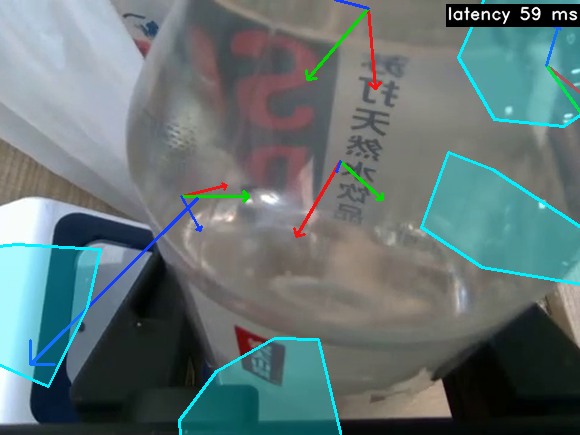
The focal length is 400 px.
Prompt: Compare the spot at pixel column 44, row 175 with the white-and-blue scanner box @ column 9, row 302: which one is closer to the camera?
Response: The white-and-blue scanner box @ column 9, row 302.

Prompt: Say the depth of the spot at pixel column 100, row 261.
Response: 17.5 cm.

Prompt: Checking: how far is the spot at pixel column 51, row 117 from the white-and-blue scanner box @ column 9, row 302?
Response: 8.9 cm.

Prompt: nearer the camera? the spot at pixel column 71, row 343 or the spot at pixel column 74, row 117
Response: The spot at pixel column 71, row 343.

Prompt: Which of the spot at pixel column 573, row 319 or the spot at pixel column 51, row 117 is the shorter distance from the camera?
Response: The spot at pixel column 51, row 117.

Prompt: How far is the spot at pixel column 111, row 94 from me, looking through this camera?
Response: 17.1 cm.

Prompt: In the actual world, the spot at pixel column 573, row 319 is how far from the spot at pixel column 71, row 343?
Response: 28.3 cm.

